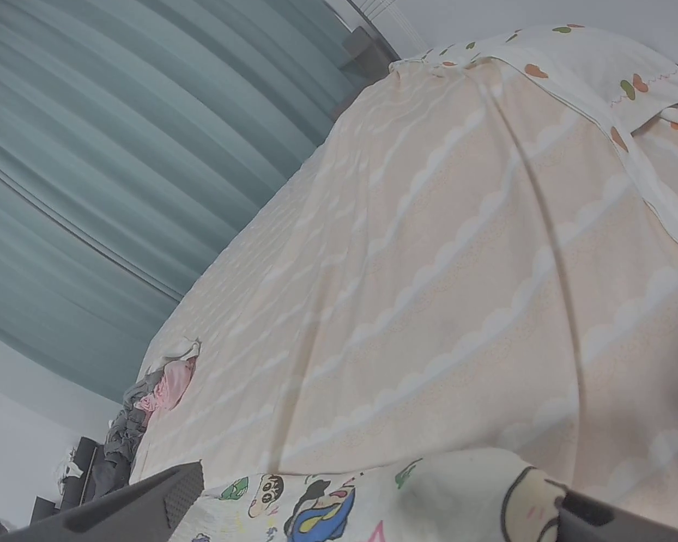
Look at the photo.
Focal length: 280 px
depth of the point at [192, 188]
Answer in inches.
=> Maybe 53 in.
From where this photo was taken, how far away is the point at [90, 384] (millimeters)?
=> Approximately 1878 mm.
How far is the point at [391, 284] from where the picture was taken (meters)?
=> About 0.28 m.
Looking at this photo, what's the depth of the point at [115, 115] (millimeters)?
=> Roughly 1081 mm from the viewpoint.
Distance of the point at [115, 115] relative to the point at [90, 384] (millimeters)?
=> Approximately 2271 mm.
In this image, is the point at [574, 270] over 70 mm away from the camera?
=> yes
